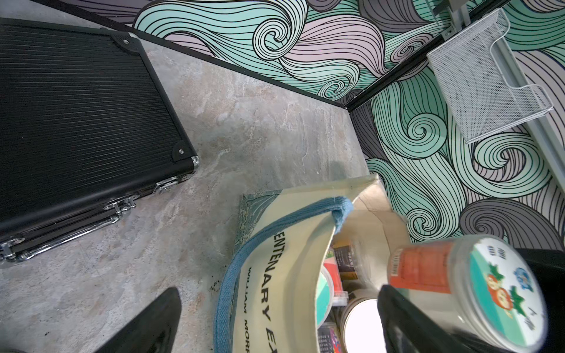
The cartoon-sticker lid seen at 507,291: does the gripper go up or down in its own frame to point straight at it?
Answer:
down
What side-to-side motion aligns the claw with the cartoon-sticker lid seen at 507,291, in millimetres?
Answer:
right by 186 millimetres
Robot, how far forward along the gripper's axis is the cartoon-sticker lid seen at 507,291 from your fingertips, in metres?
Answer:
0.043 metres
